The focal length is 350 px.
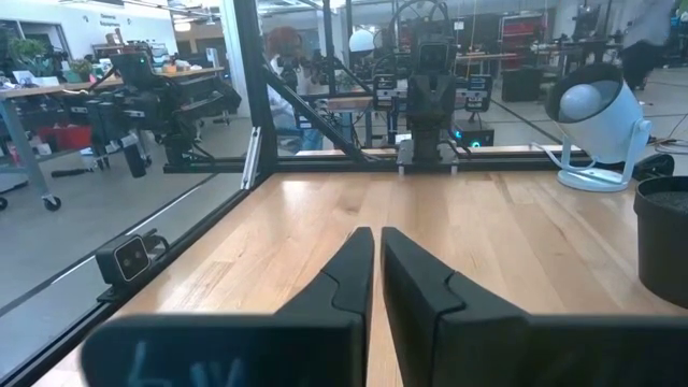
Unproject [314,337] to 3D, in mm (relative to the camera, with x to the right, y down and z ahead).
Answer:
(-3, 14, 34)

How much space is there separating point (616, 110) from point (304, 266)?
0.522m

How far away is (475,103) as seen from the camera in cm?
58.6

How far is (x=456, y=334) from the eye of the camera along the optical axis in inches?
2.19

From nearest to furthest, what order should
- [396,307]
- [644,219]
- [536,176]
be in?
[396,307]
[644,219]
[536,176]

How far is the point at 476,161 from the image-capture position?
730 mm

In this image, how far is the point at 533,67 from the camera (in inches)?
142.30

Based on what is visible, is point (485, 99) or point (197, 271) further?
point (485, 99)

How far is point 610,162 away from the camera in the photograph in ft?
1.997

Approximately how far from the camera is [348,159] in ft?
2.592

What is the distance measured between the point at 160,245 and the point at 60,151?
3.925 metres

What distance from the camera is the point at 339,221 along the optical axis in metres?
0.549

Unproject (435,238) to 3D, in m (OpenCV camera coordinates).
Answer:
(0.129, 0.065, 0.482)

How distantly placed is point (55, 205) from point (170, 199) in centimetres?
89.3

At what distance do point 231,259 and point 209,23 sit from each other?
15.323ft

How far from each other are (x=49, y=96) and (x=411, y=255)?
434.3cm

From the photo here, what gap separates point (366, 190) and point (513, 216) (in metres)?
0.258

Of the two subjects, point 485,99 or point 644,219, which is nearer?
point 644,219

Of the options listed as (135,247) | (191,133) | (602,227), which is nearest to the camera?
(135,247)

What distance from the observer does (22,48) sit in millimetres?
3233

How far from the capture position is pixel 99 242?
2088mm

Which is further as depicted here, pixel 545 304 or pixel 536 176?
pixel 536 176

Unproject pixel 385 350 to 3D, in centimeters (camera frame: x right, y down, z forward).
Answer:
(3.8, 14.0, 30.5)
